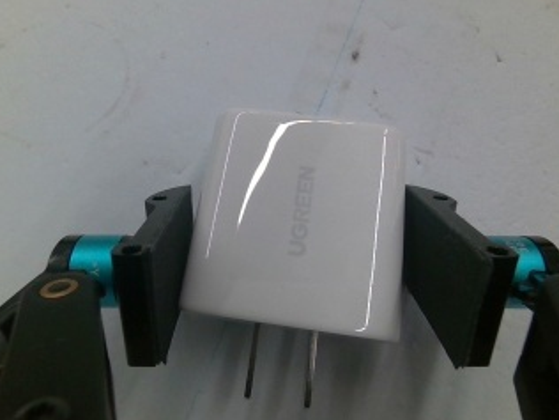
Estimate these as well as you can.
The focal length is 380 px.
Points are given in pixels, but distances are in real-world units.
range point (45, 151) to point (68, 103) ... 2 cm.
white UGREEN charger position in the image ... (298, 229)
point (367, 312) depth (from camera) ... 7 cm.
